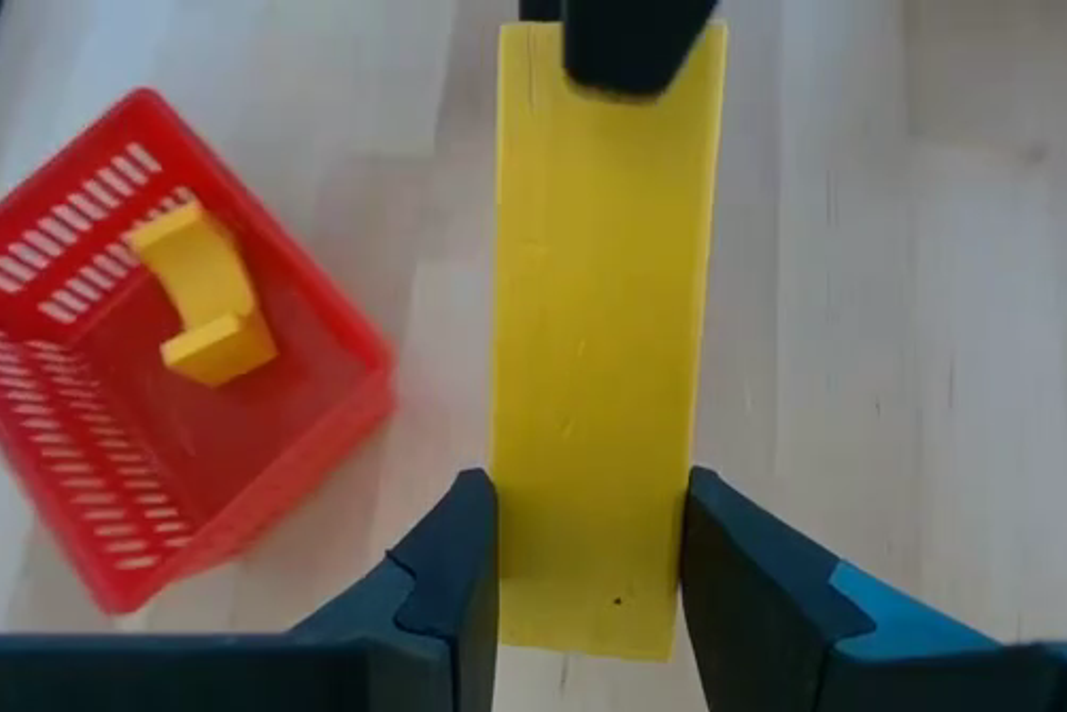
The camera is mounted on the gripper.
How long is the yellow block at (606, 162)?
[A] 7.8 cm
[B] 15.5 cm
A
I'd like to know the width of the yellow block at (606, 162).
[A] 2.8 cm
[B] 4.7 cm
A
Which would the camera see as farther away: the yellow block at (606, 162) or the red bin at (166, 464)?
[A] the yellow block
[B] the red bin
B
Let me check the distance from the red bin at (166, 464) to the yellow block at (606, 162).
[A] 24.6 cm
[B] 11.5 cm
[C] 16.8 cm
A
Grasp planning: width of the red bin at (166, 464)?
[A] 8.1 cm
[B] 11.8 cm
B
